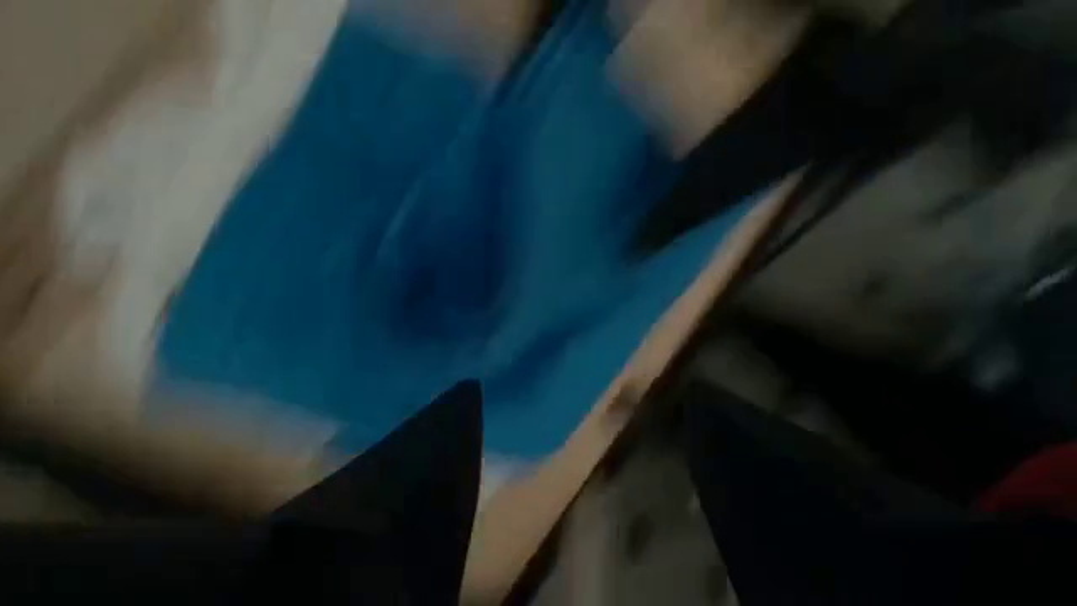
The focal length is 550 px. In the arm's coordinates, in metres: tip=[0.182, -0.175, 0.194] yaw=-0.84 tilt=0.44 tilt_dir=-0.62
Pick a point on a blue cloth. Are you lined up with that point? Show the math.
Blue cloth: at (387, 253)
Spot straight below the gripper: (406, 258)
Offset right in the picture ≈ -0.009 m
Offset up in the picture ≈ 0.004 m
Picture right, in the arm's axes = (cos(yaw), sin(yaw)) = (cos(-0.84), sin(-0.84)) = (0.667, -0.745)
Picture up, in the arm's axes = (-sin(yaw), cos(yaw)) = (0.745, 0.667)
Move = offset right × picture right + offset up × picture up = -0.009 × (0.667, -0.745) + 0.004 × (0.745, 0.667) = (-0.003, 0.009) m
New position = tip + move = (0.182, -0.175) + (-0.003, 0.009) = (0.179, -0.166) m
Length of the move = √((-0.003)² + 0.009²) = 0.009 m
Lined up (within 0.02 m)? 0.009 < 0.02, so yes
